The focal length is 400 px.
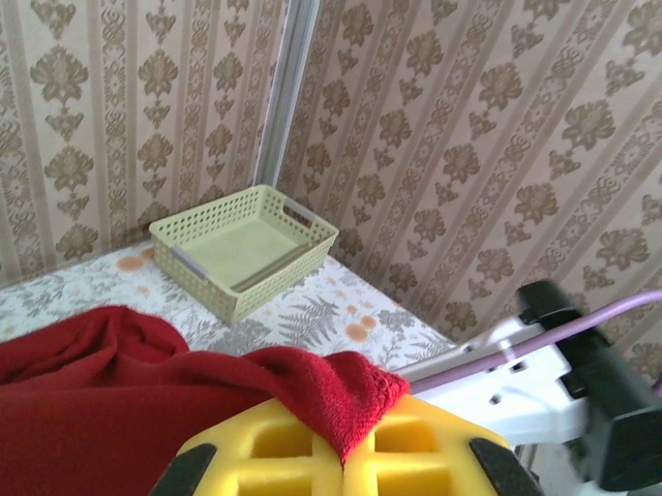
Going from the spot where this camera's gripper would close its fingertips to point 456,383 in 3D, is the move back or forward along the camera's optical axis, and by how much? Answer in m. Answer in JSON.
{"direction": "forward", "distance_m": 0.138}

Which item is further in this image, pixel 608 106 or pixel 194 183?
pixel 194 183

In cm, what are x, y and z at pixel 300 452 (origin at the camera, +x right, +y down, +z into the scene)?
(-0.6, 3.7, 7.3)

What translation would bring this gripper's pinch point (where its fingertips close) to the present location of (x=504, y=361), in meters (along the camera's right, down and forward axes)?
(0.095, 0.030, 0.135)

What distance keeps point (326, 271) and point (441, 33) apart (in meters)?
0.474

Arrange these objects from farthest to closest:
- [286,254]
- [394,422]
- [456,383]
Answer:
[286,254] > [456,383] > [394,422]

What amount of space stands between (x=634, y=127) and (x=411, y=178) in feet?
1.129

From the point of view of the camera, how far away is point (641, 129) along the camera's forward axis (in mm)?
542

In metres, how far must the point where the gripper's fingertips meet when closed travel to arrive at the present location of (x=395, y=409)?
0.023

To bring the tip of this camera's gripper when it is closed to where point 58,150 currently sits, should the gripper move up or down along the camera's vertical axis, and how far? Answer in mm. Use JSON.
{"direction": "up", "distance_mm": 172}

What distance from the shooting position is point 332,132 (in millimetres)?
830

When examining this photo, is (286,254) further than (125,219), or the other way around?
(286,254)

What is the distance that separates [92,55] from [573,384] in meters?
0.637

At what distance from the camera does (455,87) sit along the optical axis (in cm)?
66.1

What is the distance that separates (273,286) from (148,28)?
42.7cm

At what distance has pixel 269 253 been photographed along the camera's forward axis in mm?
812

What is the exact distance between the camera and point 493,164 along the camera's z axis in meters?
0.667

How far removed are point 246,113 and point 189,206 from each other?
223 millimetres

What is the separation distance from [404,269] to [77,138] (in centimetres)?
61.4

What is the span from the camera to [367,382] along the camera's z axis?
0.259ft

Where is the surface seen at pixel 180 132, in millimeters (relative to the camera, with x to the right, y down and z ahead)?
(-273, -205, 710)

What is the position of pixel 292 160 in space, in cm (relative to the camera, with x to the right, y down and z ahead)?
(-9.7, -20.1, 92.1)

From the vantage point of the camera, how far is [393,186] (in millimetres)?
790

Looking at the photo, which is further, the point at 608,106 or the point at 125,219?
the point at 125,219

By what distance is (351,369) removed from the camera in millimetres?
84

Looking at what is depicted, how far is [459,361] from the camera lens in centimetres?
24.0

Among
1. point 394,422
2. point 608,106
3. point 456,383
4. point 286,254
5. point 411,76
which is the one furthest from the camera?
point 286,254
